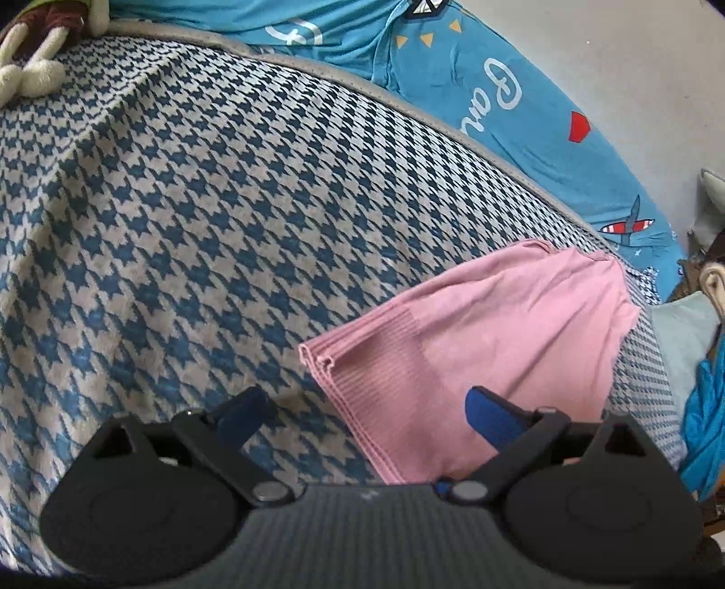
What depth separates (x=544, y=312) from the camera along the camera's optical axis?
0.293 meters

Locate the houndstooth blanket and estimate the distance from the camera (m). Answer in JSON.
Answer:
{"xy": [181, 204], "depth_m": 0.183}

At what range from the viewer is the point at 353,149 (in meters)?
0.285

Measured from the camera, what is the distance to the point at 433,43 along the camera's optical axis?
1.094 feet

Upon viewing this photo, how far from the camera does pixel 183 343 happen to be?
15.1 centimetres

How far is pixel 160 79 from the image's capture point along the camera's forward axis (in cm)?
21.0

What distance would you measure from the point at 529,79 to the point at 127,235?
525 mm

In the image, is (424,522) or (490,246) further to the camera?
(490,246)

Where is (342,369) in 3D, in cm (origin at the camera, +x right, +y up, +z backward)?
(-1.4, -3.2, -17.9)

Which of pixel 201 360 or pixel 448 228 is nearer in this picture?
pixel 201 360

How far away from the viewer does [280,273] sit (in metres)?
0.199

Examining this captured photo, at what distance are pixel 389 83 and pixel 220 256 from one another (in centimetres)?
34.0

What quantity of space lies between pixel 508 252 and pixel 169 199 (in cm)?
28.1

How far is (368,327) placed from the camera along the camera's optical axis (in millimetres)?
199

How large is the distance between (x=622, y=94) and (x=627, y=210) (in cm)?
25.8

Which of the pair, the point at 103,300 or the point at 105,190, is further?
the point at 105,190

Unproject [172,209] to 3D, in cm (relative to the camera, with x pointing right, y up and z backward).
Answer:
(-12.2, 6.2, -17.9)

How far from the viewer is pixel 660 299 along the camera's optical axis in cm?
67.2

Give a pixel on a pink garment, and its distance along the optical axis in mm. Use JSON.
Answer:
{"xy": [521, 335], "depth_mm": 264}

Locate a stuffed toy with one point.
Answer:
[32, 68]
